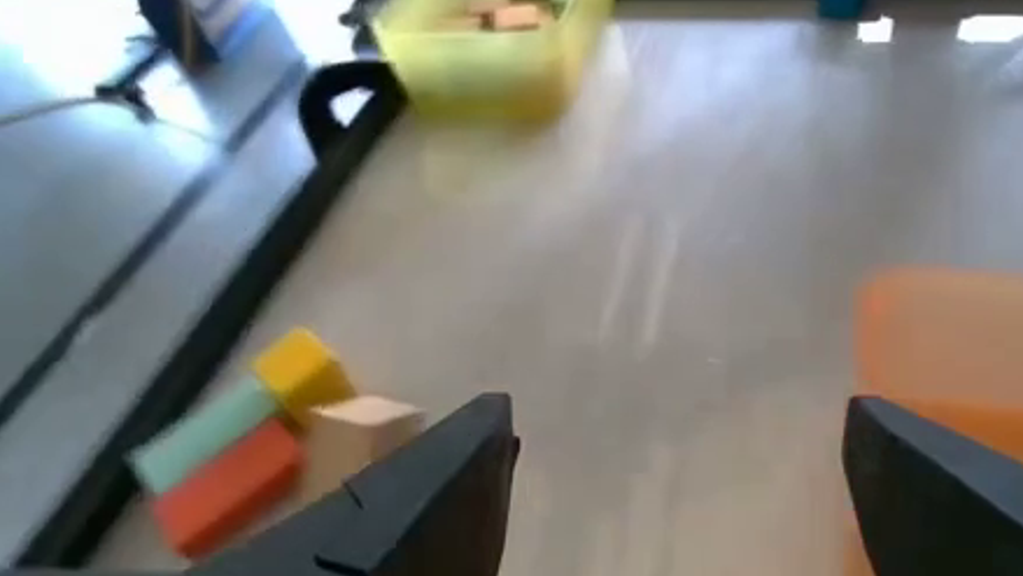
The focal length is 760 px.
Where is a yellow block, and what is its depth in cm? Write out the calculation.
Pixel: (299, 369)
Edges: (276, 397), (334, 354)
Apparent size = sqrt((334 - 276)^2 + (397 - 354)^2) = 72 px
Actual size ≈ 3.1 cm
Depth = focal length * actual size / apparent size = 760 * 3.1 / 72 = 32.7 cm
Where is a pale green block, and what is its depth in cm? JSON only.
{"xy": [213, 427], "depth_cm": 34.0}
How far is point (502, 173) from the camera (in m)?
0.466
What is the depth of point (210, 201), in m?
1.969
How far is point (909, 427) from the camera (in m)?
0.091
